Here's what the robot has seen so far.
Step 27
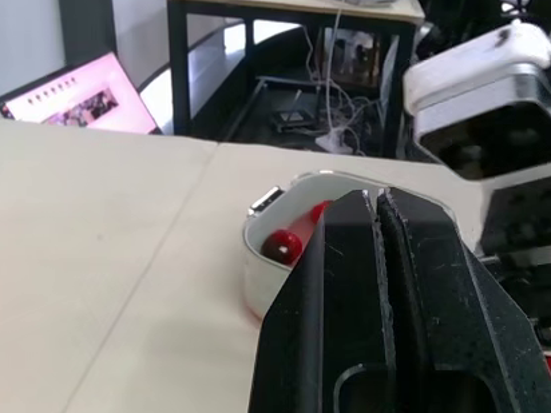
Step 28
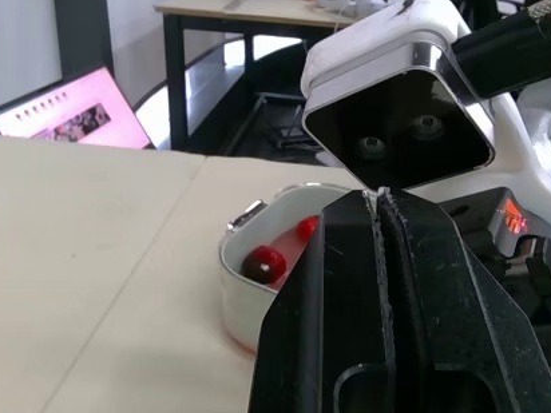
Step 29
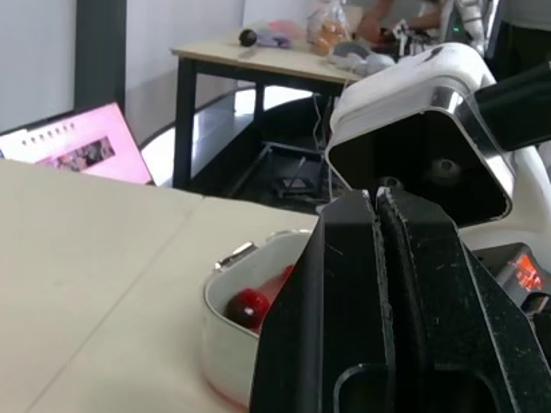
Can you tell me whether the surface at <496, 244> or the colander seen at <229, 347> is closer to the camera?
the surface at <496, 244>
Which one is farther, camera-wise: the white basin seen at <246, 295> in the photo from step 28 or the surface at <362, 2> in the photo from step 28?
the surface at <362, 2> in the photo from step 28
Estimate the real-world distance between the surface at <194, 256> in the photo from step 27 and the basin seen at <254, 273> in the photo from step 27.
0.118 metres
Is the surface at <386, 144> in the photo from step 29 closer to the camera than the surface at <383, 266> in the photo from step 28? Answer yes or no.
no
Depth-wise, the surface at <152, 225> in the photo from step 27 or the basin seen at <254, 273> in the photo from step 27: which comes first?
the basin seen at <254, 273> in the photo from step 27
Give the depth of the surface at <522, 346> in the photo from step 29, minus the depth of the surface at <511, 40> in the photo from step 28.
-0.056 metres
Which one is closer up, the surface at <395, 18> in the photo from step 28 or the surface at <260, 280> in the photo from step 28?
the surface at <395, 18> in the photo from step 28
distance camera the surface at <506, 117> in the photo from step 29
0.118 metres
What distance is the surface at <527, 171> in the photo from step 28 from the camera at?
0.133 metres
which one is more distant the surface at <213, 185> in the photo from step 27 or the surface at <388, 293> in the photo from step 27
the surface at <213, 185> in the photo from step 27
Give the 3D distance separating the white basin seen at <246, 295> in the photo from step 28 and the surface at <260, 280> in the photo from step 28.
0.040 metres
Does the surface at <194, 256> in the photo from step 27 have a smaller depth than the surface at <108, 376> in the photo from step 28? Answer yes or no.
no
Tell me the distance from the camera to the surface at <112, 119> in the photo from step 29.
1.045 metres
